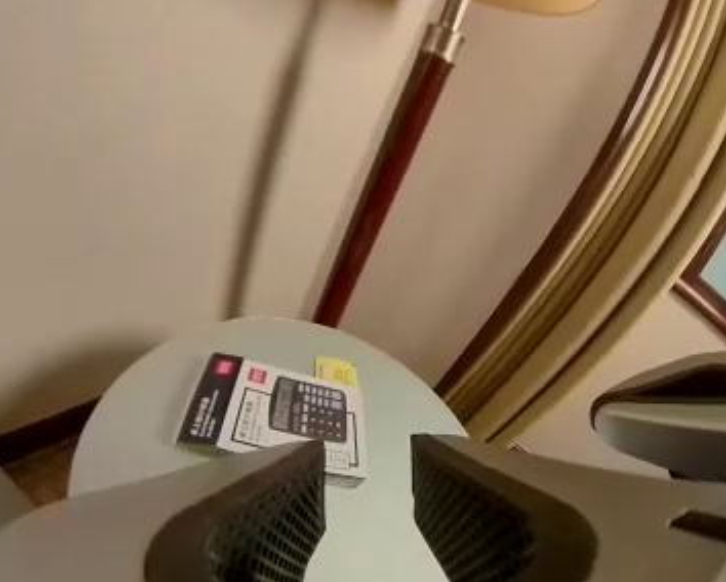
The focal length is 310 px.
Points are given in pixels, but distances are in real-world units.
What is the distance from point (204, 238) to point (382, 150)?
1.451 ft

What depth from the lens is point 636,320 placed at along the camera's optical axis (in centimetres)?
58.3

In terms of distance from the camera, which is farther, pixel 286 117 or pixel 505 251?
pixel 505 251

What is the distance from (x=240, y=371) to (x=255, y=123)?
1.656 feet

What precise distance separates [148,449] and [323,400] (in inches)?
7.71

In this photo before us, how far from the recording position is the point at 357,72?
68.3 centimetres

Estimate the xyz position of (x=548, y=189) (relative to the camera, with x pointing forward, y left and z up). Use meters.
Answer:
(0.654, -0.444, 0.242)

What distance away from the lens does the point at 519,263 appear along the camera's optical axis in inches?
28.88

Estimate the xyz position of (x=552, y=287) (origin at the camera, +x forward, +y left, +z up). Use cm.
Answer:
(74.7, -50.3, 0.6)

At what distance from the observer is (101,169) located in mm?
390

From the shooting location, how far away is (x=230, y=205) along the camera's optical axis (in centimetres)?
66.4

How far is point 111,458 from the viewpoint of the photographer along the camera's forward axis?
228mm

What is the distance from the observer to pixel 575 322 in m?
0.693

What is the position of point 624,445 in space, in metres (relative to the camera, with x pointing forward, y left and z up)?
(0.121, -0.132, -0.080)

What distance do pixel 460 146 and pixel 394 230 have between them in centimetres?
30.5

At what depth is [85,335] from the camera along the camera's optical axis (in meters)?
0.527

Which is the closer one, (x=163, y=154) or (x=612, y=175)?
(x=163, y=154)

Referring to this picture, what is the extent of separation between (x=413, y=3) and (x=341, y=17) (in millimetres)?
268

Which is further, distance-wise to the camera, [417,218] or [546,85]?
[417,218]

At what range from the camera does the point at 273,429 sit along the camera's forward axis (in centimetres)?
29.8

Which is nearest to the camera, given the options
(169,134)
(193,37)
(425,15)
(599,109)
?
(193,37)

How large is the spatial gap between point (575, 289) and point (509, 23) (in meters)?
0.710

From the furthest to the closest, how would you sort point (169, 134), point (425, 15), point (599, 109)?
point (425, 15) > point (599, 109) > point (169, 134)
